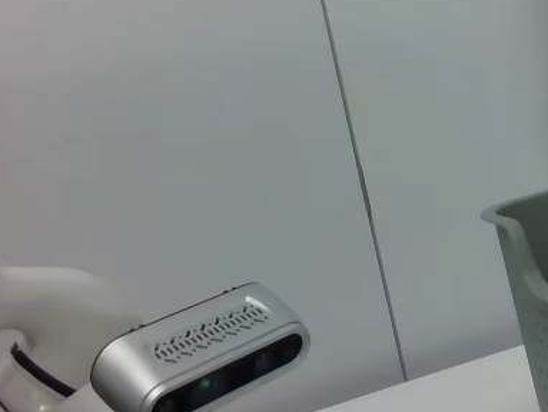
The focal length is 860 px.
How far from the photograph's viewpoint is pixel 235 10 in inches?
32.49

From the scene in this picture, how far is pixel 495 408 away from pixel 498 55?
361 mm

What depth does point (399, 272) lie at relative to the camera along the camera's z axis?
0.882 m

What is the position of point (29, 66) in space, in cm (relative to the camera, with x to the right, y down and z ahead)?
(-21.7, -12.5, 79.6)

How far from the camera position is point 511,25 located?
0.877m

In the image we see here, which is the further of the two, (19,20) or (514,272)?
(19,20)

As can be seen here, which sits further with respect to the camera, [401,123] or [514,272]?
[401,123]

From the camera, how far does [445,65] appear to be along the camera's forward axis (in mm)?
870

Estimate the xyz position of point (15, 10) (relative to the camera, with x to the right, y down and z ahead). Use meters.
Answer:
(-0.228, -0.174, 0.790)

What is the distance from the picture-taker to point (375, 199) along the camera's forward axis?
0.870 metres

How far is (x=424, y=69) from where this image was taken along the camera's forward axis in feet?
2.842

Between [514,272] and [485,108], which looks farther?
[485,108]

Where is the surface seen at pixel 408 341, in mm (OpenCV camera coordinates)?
(138, 139, 890)

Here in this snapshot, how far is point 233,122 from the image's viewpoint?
2.741 ft

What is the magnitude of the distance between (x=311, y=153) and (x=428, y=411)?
0.267 meters

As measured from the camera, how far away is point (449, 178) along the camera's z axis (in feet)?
2.896

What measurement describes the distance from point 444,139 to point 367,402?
27.3 centimetres

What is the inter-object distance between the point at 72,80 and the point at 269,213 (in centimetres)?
22.0

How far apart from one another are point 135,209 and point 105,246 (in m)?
0.043

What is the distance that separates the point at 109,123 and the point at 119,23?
0.092 metres

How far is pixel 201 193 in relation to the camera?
0.836 m
